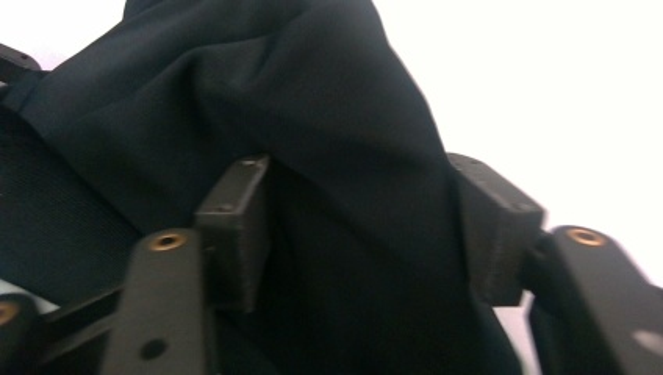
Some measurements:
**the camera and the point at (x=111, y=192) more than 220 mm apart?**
No.

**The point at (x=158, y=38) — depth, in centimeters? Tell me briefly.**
The z-distance from the camera to the point at (x=158, y=38) is 12.7 cm.

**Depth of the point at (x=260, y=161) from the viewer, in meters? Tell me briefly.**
The z-distance from the camera to the point at (x=260, y=161) is 0.099 m.

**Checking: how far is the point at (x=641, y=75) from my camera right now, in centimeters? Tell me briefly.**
Relative to the camera, the point at (x=641, y=75) sits at a depth of 13.8 cm.

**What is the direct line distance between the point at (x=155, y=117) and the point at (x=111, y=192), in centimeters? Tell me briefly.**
The point at (x=155, y=117) and the point at (x=111, y=192) sit about 2.8 cm from each other.

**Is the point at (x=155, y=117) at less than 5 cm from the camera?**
No.

